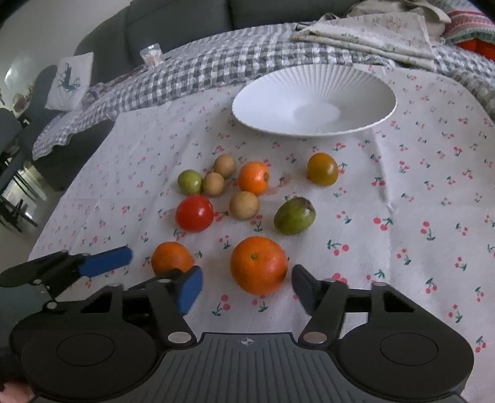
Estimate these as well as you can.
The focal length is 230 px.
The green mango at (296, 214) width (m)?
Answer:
0.033 m.
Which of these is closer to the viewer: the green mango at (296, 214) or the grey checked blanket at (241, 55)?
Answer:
The green mango.
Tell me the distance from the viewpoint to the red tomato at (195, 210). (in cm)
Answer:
20.5 cm.
